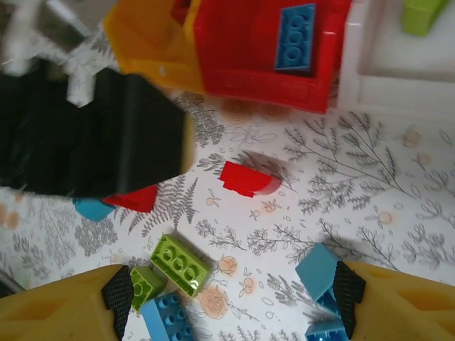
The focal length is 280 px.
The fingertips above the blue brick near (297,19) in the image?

No

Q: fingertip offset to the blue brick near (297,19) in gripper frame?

Right 6.4 cm, up 9.1 cm and forward 22.3 cm

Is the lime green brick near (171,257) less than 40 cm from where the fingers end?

Yes

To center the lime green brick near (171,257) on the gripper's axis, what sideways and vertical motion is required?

Left 5.9 cm and down 12.8 cm

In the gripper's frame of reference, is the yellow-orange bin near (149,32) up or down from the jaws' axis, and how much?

Up 8.2 cm

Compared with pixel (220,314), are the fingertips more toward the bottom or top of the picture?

Top

